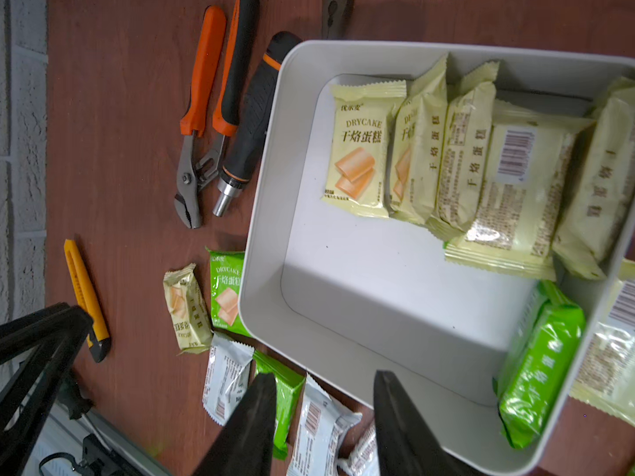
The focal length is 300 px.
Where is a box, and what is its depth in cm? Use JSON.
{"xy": [270, 219], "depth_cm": 22.3}
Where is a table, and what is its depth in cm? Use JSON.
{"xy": [124, 100], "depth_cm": 36.1}
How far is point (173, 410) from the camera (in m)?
0.34
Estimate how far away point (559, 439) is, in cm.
18.0
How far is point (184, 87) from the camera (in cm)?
31.1
